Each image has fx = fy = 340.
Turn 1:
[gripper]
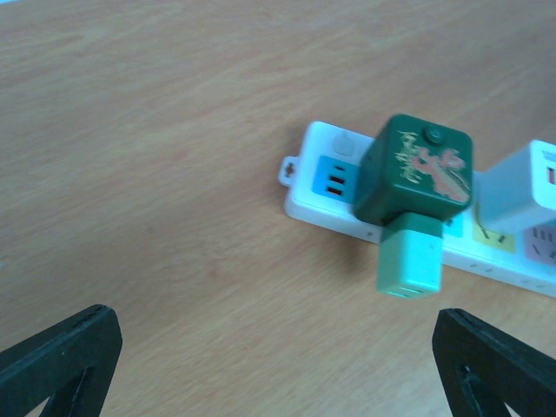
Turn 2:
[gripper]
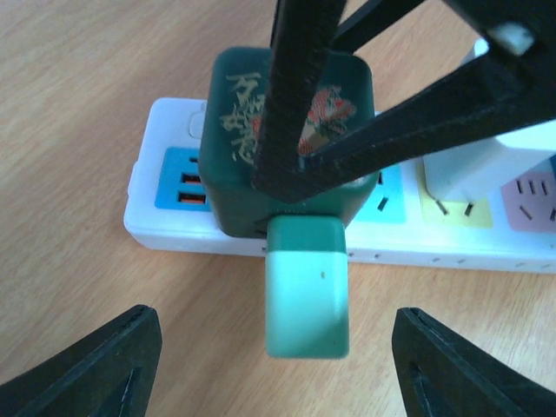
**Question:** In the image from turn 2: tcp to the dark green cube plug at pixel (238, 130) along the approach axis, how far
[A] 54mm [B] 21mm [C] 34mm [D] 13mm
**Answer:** C

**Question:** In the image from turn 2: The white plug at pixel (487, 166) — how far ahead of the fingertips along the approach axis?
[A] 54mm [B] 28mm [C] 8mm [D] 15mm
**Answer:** A

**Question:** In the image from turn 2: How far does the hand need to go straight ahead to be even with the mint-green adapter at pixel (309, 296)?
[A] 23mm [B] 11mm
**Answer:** B

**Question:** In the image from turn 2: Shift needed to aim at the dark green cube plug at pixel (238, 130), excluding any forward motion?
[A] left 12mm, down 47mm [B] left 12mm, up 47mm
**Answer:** B

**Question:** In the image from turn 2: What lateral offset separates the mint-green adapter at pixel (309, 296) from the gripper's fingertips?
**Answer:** Right 10mm.

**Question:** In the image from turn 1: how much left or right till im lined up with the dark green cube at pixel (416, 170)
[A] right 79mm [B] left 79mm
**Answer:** A

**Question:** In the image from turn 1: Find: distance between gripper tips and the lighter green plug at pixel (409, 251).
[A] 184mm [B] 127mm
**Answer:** B

